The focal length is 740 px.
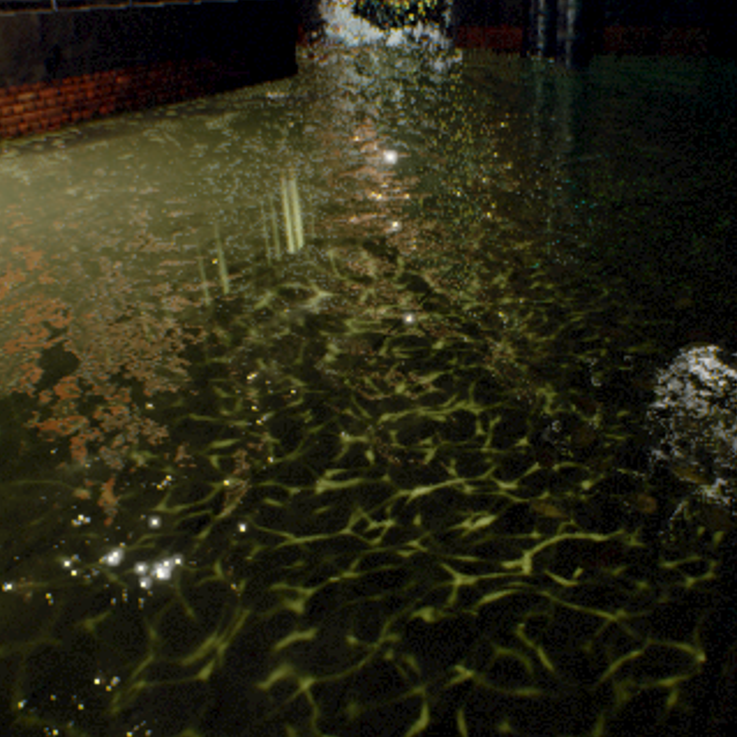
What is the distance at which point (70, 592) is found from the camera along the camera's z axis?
778 cm

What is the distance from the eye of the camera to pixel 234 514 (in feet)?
29.2

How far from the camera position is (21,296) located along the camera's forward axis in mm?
9092

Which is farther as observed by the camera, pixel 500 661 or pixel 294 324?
pixel 294 324

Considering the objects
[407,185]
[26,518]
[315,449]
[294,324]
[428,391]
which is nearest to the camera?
[26,518]

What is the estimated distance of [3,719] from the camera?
258 inches

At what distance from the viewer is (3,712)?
6602mm

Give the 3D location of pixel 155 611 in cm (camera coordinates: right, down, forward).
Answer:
(-207, 244, 763)

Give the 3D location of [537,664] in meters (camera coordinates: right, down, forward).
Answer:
(1.56, 2.71, 6.55)

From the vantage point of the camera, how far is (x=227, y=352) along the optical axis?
460 inches

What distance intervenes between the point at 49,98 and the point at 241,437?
4.60 meters

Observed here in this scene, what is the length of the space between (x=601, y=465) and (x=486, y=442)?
768 cm

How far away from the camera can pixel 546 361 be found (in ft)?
39.2

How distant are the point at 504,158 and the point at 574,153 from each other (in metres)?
3.70

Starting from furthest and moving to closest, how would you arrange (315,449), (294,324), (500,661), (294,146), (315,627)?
1. (294,146)
2. (294,324)
3. (315,449)
4. (315,627)
5. (500,661)

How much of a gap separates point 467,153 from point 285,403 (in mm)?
9663

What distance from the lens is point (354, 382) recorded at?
11.6 metres

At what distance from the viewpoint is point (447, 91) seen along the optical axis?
17392 millimetres

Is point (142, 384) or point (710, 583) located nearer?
point (710, 583)

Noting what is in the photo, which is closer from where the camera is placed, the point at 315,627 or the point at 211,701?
the point at 211,701

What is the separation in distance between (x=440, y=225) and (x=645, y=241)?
4.79 m

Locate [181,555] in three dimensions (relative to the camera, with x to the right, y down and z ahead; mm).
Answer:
(-1996, 2061, 8344)

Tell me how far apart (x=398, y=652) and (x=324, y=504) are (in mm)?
2581
